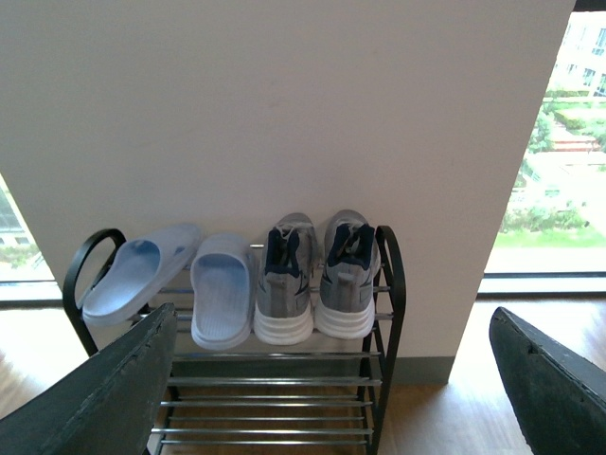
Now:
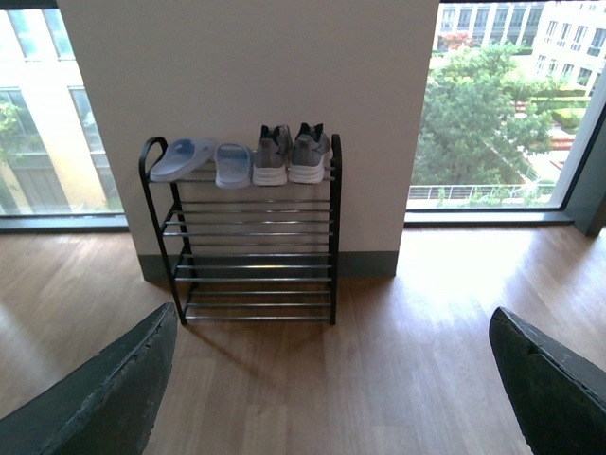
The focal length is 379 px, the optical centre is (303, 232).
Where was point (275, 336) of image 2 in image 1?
hidden
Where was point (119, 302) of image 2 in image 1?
hidden
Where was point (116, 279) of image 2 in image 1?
hidden
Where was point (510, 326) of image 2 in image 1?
on the gripper
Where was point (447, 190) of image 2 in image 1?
hidden
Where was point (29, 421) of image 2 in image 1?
on the gripper
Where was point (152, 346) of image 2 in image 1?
on the gripper
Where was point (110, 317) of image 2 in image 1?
hidden
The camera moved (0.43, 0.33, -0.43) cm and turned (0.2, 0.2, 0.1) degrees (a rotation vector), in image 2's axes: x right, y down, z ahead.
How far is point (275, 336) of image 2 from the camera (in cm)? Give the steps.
Same point in image 1: hidden, so can't triangulate
Estimated depth ≈ 109.2 cm
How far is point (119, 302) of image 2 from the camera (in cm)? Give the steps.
Same point in image 1: hidden, so can't triangulate
Estimated depth ≈ 121.8 cm
